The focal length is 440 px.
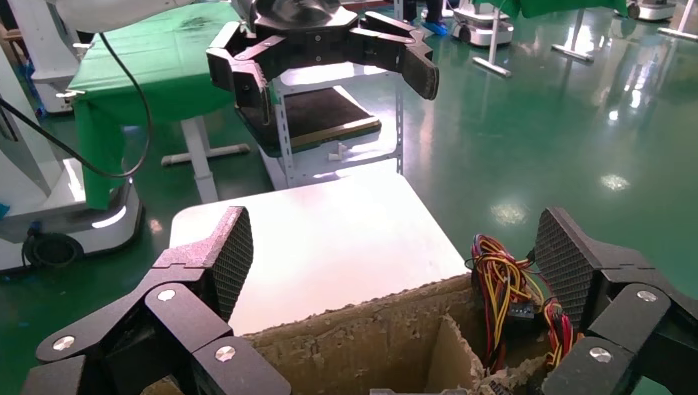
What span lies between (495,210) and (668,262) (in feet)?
2.475

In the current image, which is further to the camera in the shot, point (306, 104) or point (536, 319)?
point (306, 104)

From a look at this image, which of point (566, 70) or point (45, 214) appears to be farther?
point (566, 70)

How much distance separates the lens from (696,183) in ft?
7.354

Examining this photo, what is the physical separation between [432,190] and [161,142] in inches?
68.94

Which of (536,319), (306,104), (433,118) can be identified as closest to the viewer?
(536,319)

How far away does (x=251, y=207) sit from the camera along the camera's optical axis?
1077 millimetres

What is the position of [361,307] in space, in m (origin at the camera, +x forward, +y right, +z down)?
(0.438, 0.013, 0.110)

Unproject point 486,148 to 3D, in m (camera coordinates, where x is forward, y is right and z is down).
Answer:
(2.663, 0.852, -0.304)

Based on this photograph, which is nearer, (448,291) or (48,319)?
(448,291)

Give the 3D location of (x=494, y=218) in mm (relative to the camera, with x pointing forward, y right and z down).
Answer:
(2109, 713, 102)

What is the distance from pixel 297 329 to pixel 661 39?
5.323 m

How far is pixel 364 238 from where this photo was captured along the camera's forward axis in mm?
959

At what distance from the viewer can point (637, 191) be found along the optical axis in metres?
2.208

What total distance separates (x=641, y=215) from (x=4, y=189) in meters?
2.741

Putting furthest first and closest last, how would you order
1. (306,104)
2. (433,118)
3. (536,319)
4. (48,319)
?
(433,118)
(306,104)
(48,319)
(536,319)

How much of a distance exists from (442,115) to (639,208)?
55.65 inches

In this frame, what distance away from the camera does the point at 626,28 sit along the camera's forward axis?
15.404ft

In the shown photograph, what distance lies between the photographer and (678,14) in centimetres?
493.0

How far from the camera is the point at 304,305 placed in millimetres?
805

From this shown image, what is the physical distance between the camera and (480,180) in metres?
2.390

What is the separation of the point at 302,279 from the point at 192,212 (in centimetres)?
38.3

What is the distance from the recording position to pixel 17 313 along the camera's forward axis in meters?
1.710
